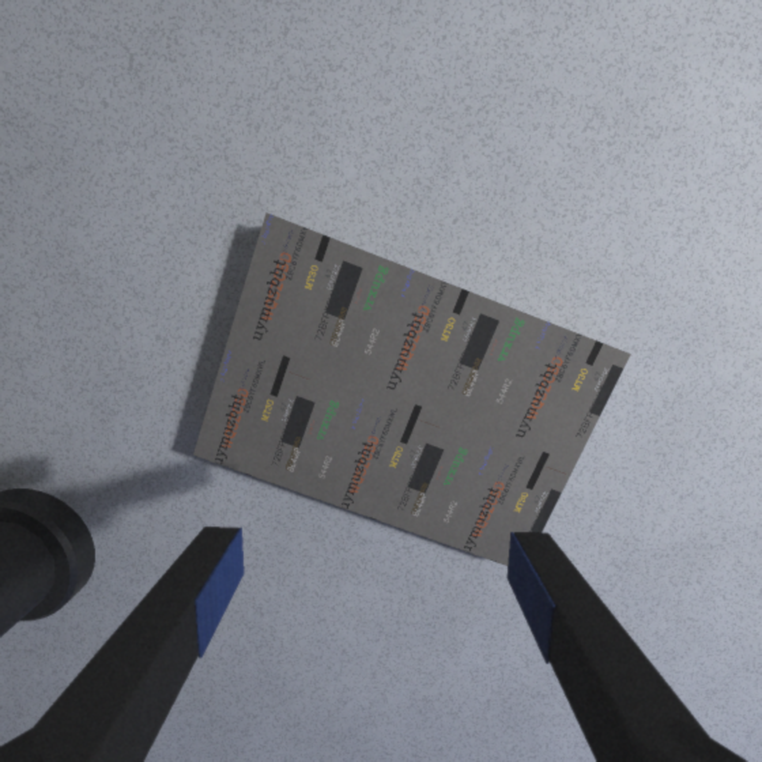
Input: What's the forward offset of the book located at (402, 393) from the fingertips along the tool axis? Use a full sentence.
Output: Looking down the gripper's axis, the fingertips are behind the book located at (402, 393) by 13.4 centimetres.
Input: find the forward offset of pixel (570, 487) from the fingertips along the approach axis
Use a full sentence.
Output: Along where the gripper points, the separation between its tips and pixel (570, 487) is 15.8 centimetres.
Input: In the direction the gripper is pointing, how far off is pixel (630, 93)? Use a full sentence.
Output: The approach-axis offset between the TCP and pixel (630, 93) is 15.5 centimetres.
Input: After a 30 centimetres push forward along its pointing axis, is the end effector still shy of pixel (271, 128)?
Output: no
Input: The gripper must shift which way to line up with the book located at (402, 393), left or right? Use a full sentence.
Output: The book located at (402, 393) is positioned to the gripper's right.
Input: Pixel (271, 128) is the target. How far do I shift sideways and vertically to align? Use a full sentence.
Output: For a straight-on approach to pixel (271, 128), shift the end effector 6.1 centimetres left and 16.4 centimetres up.
